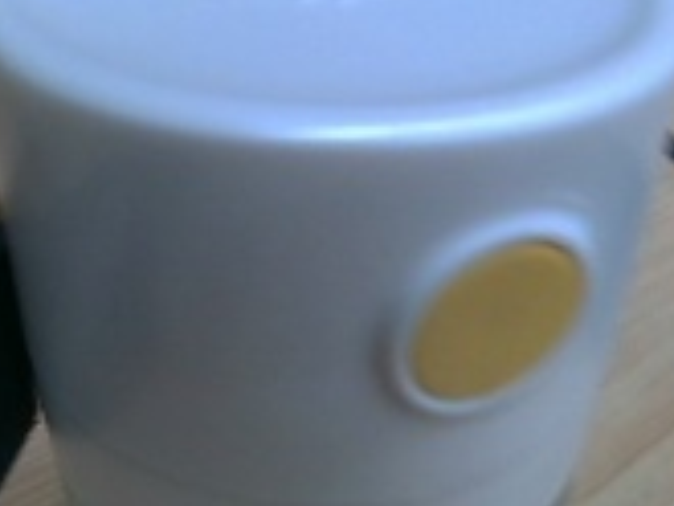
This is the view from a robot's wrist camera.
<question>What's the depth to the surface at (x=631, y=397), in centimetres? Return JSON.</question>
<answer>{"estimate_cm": 13.9}</answer>
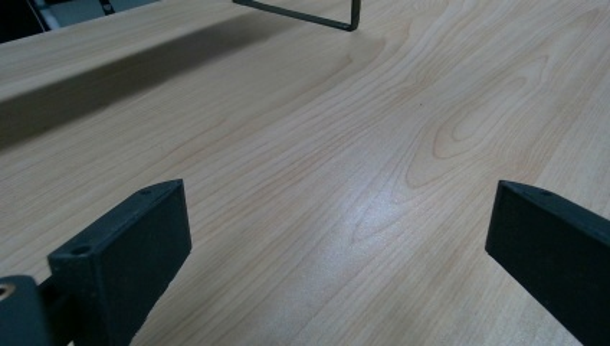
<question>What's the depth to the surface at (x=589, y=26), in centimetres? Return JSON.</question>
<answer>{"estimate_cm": 21.4}</answer>
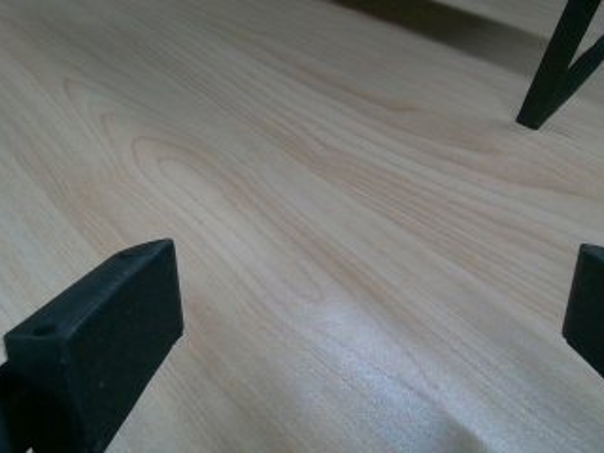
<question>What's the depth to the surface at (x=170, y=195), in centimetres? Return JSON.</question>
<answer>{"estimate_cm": 13.3}</answer>
